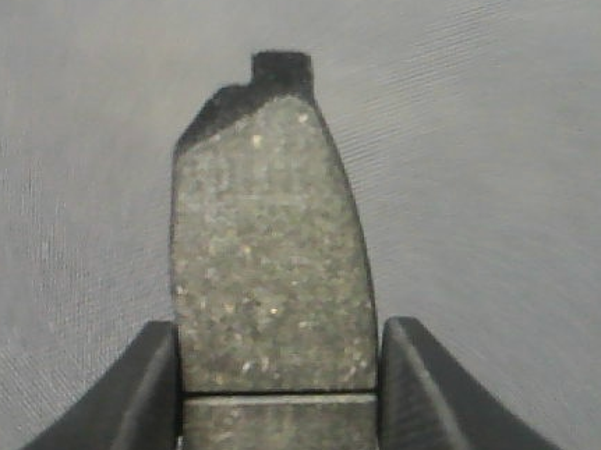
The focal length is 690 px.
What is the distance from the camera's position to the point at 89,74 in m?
0.29

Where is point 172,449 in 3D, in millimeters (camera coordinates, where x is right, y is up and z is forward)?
(-20, -35, 108)

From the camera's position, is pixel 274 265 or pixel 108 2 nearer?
pixel 274 265

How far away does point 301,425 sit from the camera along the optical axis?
4.71 inches

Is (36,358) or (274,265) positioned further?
(36,358)

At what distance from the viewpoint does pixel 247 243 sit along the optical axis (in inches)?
4.91

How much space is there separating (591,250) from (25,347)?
0.24 metres

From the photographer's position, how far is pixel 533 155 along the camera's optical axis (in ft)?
1.07

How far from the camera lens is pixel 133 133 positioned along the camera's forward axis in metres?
0.28

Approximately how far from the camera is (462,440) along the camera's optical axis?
8.2 cm

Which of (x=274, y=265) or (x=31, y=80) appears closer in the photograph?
(x=274, y=265)

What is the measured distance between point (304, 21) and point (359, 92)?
0.144 ft

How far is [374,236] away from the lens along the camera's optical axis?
11.56 inches

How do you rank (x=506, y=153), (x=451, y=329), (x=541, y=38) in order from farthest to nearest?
(x=541, y=38) > (x=506, y=153) > (x=451, y=329)

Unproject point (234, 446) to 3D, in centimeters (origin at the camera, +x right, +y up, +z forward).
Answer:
(-1.1, -3.8, 11.9)

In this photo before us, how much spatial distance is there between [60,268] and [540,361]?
0.643ft

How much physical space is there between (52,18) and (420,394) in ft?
0.85

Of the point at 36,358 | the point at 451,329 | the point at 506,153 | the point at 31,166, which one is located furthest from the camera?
the point at 506,153

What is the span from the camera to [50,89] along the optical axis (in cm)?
28.1

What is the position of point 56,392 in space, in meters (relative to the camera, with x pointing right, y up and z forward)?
(-0.085, -0.058, 0.242)

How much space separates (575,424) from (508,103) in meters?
0.15

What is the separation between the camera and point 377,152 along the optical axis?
12.11 inches

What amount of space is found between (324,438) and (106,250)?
0.541ft
